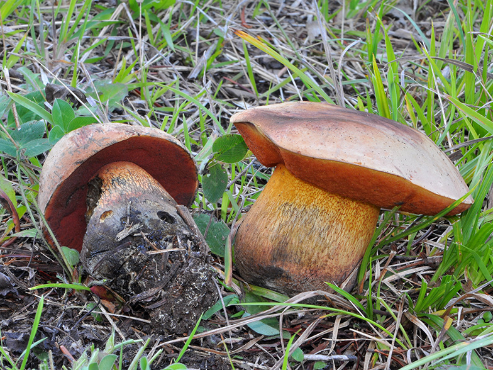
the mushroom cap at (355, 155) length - 117 mm
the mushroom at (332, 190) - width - 109 mm
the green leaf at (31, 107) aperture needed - 15 mm
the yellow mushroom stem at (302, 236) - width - 72 mm
